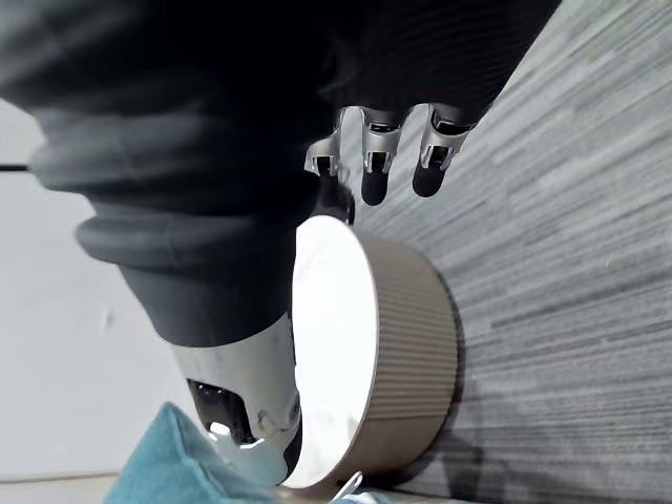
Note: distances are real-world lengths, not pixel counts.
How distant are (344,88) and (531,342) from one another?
25.95 inches

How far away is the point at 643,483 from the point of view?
0.421 meters

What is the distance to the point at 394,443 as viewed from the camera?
56.8cm

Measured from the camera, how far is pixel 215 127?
0.153ft

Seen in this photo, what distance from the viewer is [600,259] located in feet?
1.733

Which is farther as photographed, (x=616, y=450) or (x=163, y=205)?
(x=616, y=450)

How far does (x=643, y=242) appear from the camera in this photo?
0.488 metres

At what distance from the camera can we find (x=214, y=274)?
0.060 metres

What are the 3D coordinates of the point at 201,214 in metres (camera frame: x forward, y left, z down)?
(0.055, 0.022, -0.009)

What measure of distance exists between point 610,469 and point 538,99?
692 mm

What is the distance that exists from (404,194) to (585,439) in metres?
0.680

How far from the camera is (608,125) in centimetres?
55.9

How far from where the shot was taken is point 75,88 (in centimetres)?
4.2

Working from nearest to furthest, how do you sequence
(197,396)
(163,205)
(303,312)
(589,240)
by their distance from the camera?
(163,205)
(197,396)
(589,240)
(303,312)

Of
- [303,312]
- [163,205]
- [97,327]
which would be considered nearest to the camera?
[163,205]

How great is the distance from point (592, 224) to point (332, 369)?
523mm

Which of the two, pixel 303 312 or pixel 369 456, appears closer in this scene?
pixel 369 456

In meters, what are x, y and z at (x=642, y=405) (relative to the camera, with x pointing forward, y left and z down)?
(0.444, -0.450, 0.203)

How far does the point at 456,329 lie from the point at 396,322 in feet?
0.568

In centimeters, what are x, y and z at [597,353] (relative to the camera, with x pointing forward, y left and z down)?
(50.1, -43.0, 14.2)

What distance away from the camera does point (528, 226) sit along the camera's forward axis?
0.630 m

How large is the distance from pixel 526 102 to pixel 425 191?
0.726 metres
